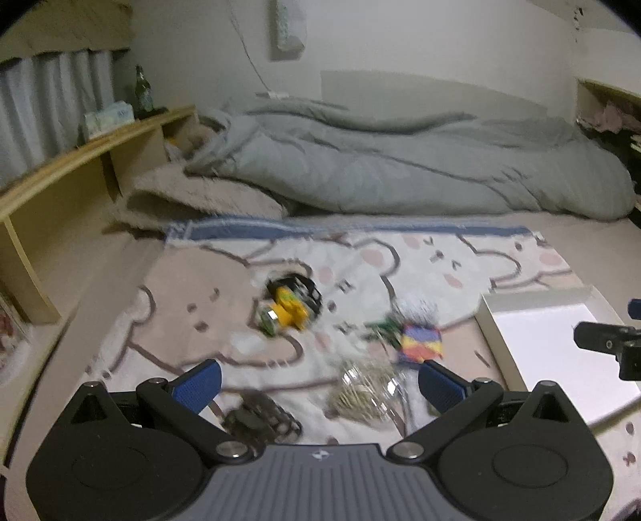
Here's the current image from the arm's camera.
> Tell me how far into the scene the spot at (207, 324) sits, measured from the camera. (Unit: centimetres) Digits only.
47.4
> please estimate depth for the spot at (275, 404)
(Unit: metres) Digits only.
0.335
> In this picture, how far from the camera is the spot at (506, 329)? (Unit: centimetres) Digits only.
44.1
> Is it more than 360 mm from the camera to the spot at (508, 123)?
yes
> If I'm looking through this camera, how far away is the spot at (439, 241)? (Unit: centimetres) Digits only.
62.5
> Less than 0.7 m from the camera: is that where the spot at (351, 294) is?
yes
